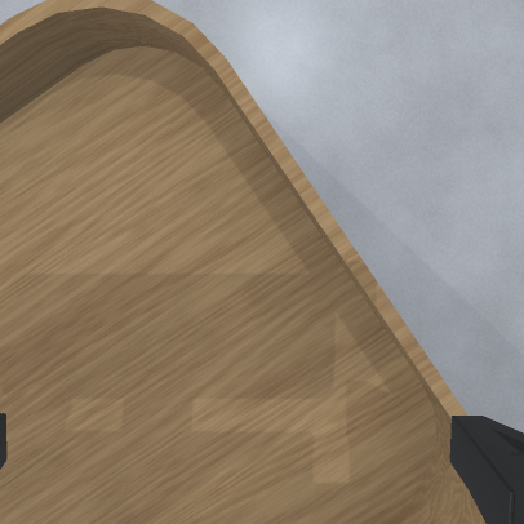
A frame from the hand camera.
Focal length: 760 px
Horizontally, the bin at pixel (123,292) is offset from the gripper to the left.
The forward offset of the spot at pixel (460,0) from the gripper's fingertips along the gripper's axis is 13.5 cm.
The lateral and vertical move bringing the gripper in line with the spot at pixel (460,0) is 7.8 cm right and 9.8 cm up.
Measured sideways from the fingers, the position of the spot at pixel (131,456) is 3.6 cm left.
